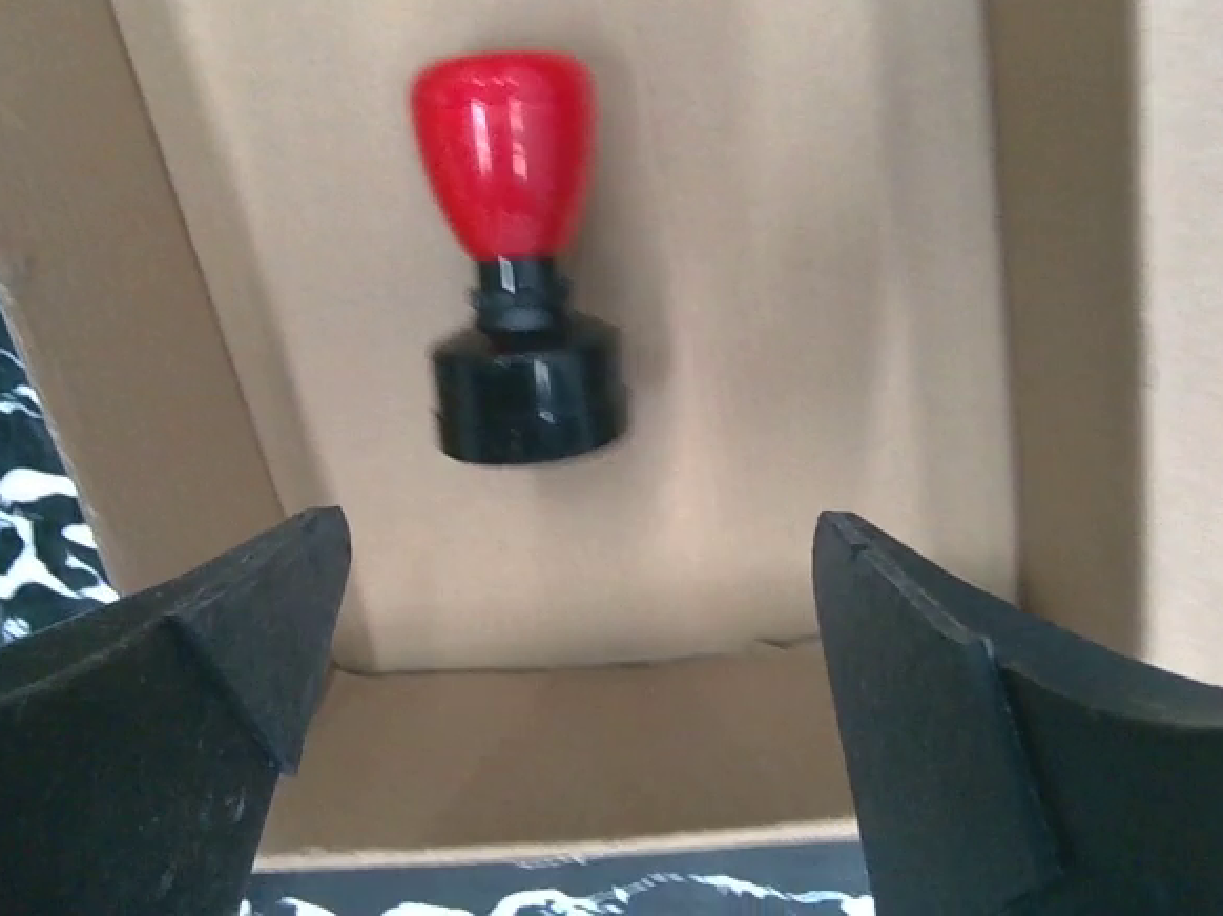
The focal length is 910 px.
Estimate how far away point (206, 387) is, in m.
0.207
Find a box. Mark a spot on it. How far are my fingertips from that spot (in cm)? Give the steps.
Where the fingertips would meet: at (573, 529), depth ≈ 14.9 cm
Box: at (158, 59), depth ≈ 19.6 cm
Ahead = object depth - fingertip depth = 19.6 - 14.9 = 4.7 cm
Right of the fingertips ≈ -9.2 cm
Down from the fingertips ≈ -9.6 cm
Total distance = sqrt(ahead^2 + right^2 + down^2) = sqrt(4.7^2 + (-9.2)^2 + (-9.6)^2) = 14.1 cm
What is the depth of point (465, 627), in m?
0.237
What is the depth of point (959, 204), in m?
0.188
